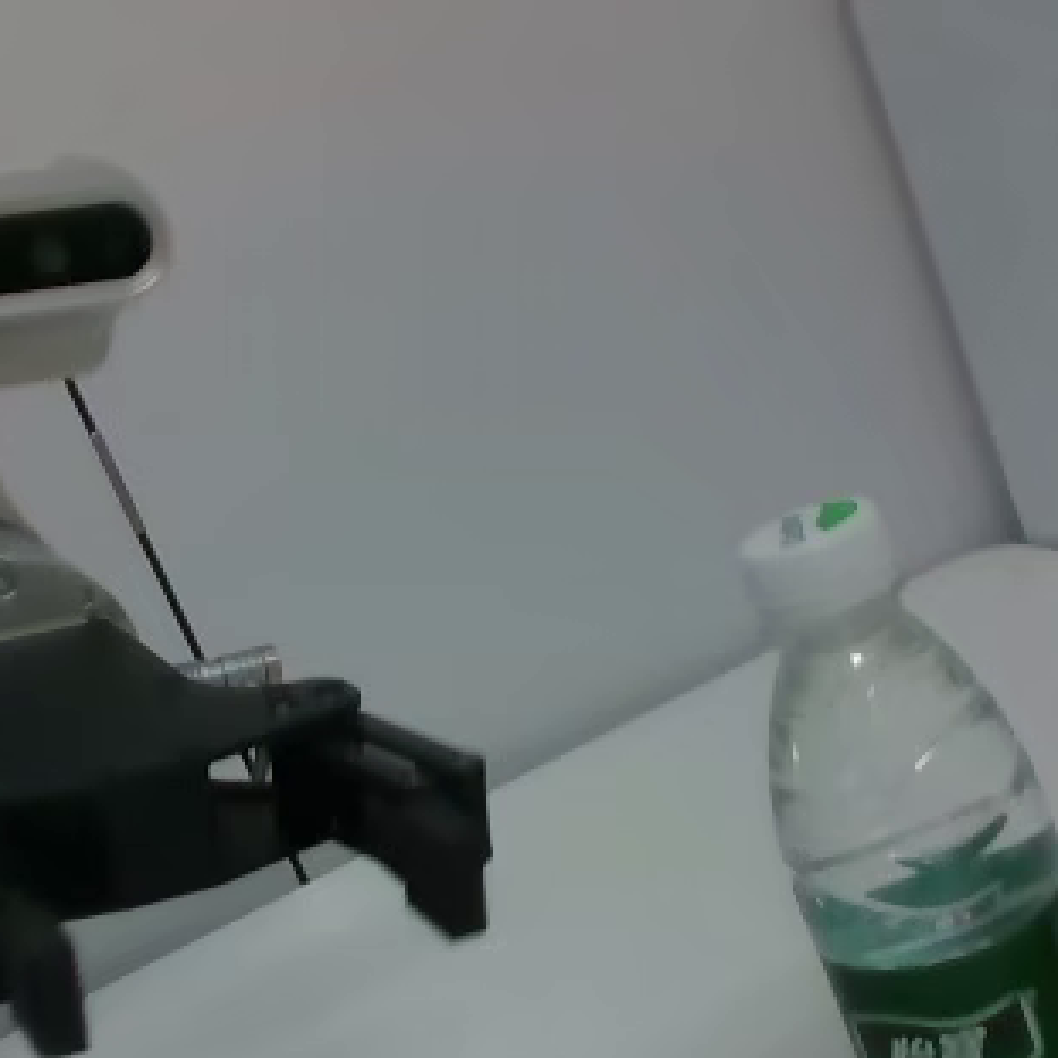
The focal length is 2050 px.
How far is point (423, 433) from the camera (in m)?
0.86
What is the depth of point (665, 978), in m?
0.68
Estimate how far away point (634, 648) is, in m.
0.92
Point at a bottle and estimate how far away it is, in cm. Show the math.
Position in the image: (916, 831)
Opposite edges: (807, 917), (1055, 834)
Size in pixels = √((1055 − 807)² + (917 − 834)²) = 262 px
Real size ≈ 5.7 cm
Depth = focal length × real size / size in pixels = 2050 × 5.7 / 262 = 44.6 cm
